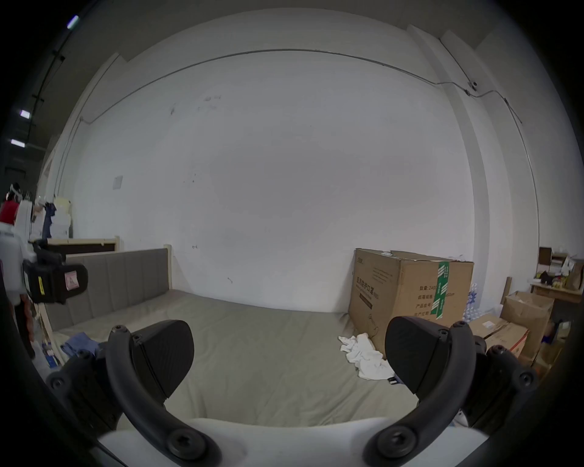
depth from camera for point x=352, y=273
Answer in feet. Answer in a sentence.
I'd estimate 4 ft.
Out of point x=214, y=133 and point x=160, y=295, which one is the farther away? Answer in a sentence.
That's point x=214, y=133.
Now find how far point x=352, y=273 is from point x=290, y=210. Answer in feet. Answer in a sentence.
It comes to 2 ft.
How far off is point x=422, y=137 from whoever took this picture? Answer in feet. Tell me briefly.
Roughly 4 ft from the viewpoint.
Range to point x=432, y=142? Answer in feet. Tell me briefly.
Estimated at 4 ft.
